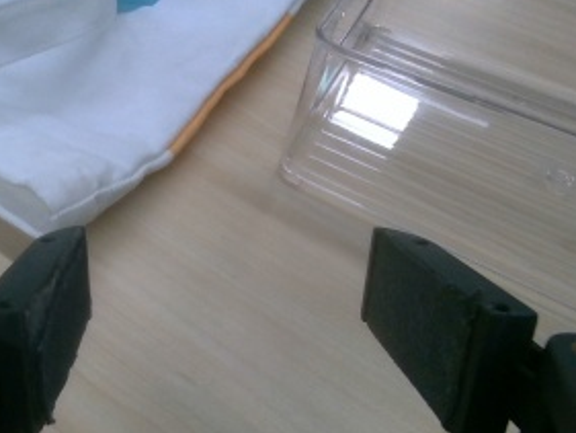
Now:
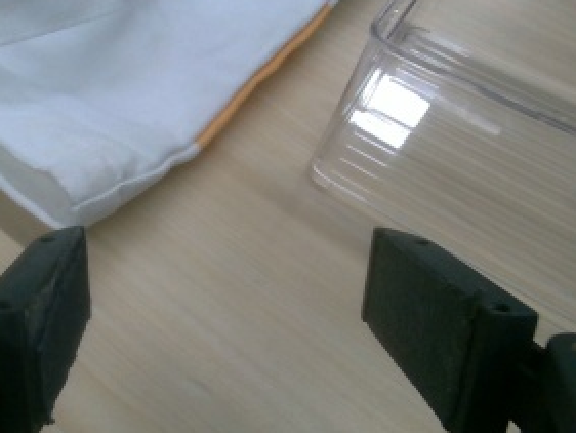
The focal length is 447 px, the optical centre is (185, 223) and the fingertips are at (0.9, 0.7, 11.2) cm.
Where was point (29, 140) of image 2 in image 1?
[10, 158]
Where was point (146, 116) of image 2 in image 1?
[120, 129]
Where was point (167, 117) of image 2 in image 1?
[140, 129]
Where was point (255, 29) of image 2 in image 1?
[218, 40]
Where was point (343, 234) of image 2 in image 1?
[316, 227]
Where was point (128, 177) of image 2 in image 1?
[104, 185]
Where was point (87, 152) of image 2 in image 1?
[63, 165]
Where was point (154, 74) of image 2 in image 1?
[124, 89]
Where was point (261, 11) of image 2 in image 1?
[222, 23]
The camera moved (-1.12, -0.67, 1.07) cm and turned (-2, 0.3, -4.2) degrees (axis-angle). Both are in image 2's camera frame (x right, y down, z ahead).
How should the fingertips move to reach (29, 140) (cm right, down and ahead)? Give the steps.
Same point in image 1: (10, 158)
Lens distortion: small
Corrected for the turn = (10, 158) rotated by (2, -0.3, 4.2) degrees = (12, 129)
Parallax in x = 12 − 29 = -17 px
Pixels from centre = 12 − 185 = -173 px
Depth = (focal length × move right − pixels from centre × move ahead) ÷ parallax = (447 × (-1.12) − (-173) × 1.07) ÷ (-17) = (-500.64 − (-185.11)) ÷ (-17) = -315.53 ÷ (-17) = 18.6 cm
Right of the camera = (x − centre x) × depth ÷ focal length = (29 − 185) × 18.6 ÷ 447 = -6.5 cm
Down from the camera = (y − centre y) × depth ÷ focal length = (140 − 223) × 18.6 ÷ 447 = -3.5 cm
Offset = (right, down, depth) − fingertips = (-6.5, -3.5, 18.6) − (0.9, 0.7, 11.2) = (-7.4, -4.2, 7.4) cm
Between the fingers? no
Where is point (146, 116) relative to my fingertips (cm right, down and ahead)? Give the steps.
Same point in image 1: (120, 129)
Lens distortion: small
Corrected for the turn = (120, 129) rotated by (2, -0.3, 4.2) degrees = (125, 108)
Parallax in x = 125 − 146 = -21 px
Pixels from centre = 125 − 185 = -60 px
Depth = (focal length × move right − pixels from centre × move ahead) ÷ parallax = (447 × (-1.12) − (-60) × 1.07) ÷ (-21) = (-500.64 − (-64.2)) ÷ (-21) = -436.44 ÷ (-21) = 20.8 cm
Right of the camera = (x − centre x) × depth ÷ focal length = (146 − 185) × 20.8 ÷ 447 = -1.8 cm
Down from the camera = (y − centre y) × depth ÷ focal length = (116 − 223) × 20.8 ÷ 447 = -5.0 cm
Offset = (right, down, depth) − fingertips = (-1.8, -5.0, 20.8) − (0.9, 0.7, 11.2) = (-2.7, -5.7, 9.6) cm
Between the fingers? no
